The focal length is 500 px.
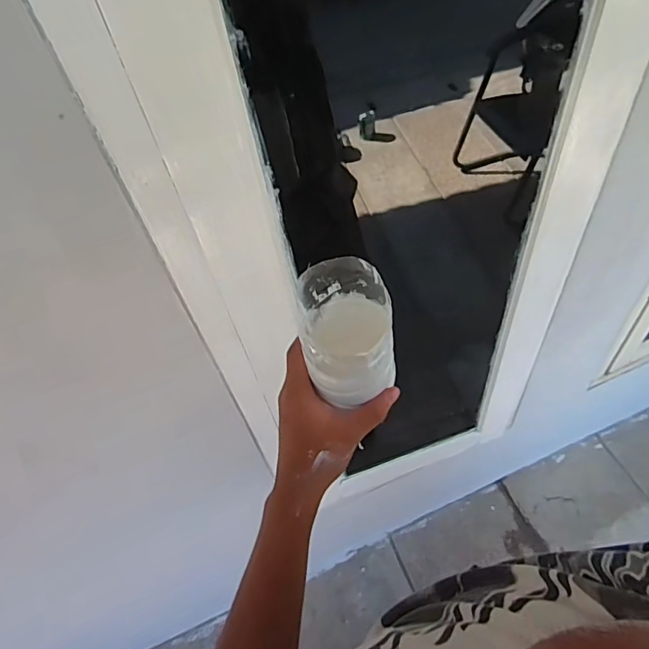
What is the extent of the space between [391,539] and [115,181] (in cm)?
151.8

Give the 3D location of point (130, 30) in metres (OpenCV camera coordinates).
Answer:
(-0.146, -0.221, 0.378)

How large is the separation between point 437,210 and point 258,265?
198.3cm

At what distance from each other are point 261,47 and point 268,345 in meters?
0.486

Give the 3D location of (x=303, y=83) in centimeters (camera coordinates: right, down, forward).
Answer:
(-3.7, -42.8, 88.3)

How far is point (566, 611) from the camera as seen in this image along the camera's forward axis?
250 mm

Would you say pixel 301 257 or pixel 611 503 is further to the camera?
pixel 611 503

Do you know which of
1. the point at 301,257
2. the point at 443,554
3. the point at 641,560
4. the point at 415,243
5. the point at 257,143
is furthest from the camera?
the point at 415,243

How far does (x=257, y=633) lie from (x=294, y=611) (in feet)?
0.123

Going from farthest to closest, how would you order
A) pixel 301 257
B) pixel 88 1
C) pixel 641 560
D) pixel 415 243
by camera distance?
1. pixel 415 243
2. pixel 301 257
3. pixel 88 1
4. pixel 641 560

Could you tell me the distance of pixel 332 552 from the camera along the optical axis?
1641 mm

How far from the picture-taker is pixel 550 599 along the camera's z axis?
0.273m

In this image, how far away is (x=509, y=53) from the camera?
2.292 meters

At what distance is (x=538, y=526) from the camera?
5.292ft

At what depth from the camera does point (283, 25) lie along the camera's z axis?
2.666 feet

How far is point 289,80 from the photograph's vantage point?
85.3 centimetres

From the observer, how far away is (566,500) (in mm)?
1659

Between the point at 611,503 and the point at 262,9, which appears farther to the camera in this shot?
the point at 611,503

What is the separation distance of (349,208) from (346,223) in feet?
0.122

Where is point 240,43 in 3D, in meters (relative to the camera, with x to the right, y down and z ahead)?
(-0.070, -0.233, 0.413)

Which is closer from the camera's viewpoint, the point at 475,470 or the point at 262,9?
the point at 262,9

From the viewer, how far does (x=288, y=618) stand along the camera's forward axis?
1.538 feet

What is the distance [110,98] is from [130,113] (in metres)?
0.019
